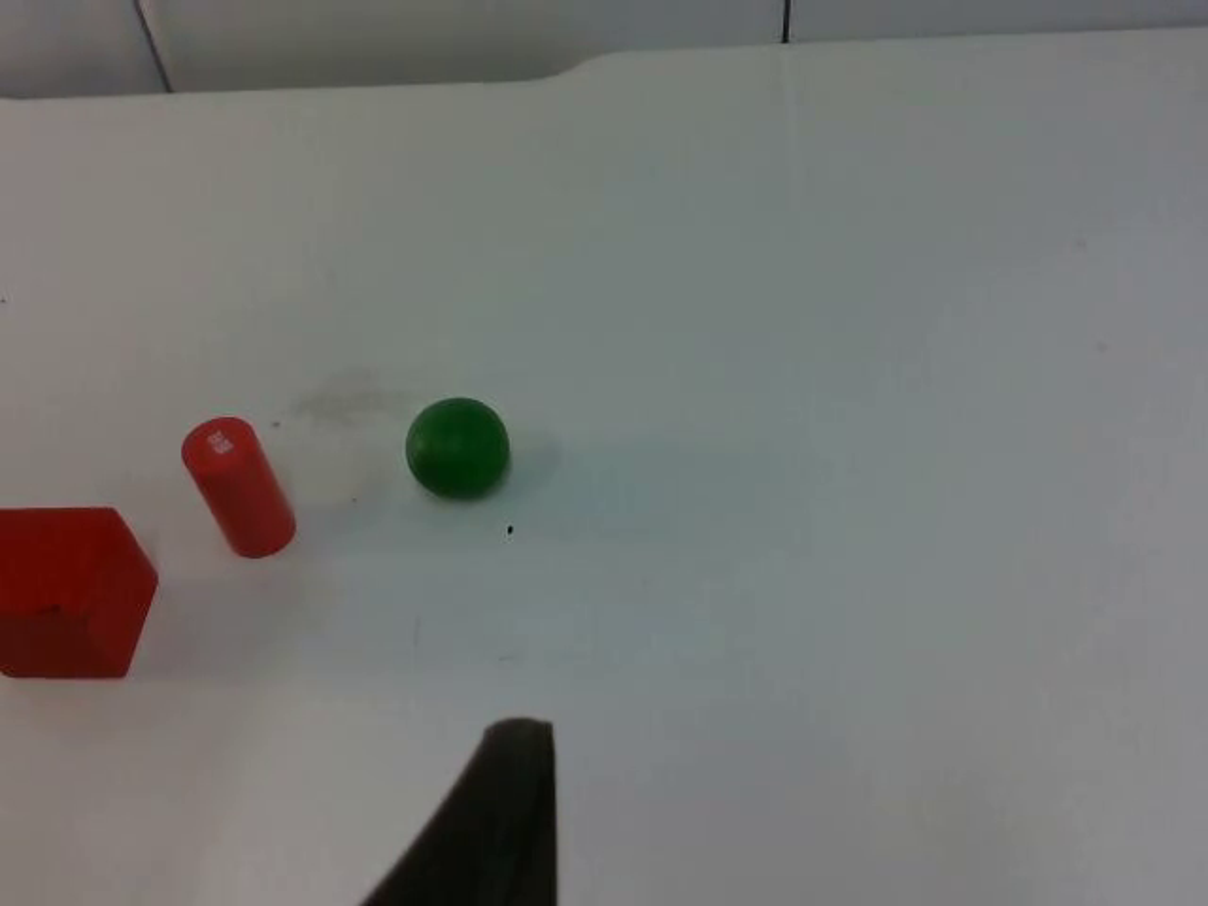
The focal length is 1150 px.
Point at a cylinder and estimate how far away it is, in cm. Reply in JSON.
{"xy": [238, 487], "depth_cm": 45.5}
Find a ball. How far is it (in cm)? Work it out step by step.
Pixel: (457, 448)
Edges: (404, 448), (510, 448)
Apparent size = 510 − 404 = 106 px
Real size ≈ 4.5 cm
Distance = focal length × real size / apparent size = 1150 × 4.5 / 106 = 48.8 cm
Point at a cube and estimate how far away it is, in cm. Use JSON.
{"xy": [70, 591], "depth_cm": 42.3}
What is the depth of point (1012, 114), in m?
0.672
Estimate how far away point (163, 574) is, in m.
0.487
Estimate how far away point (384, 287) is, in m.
0.602
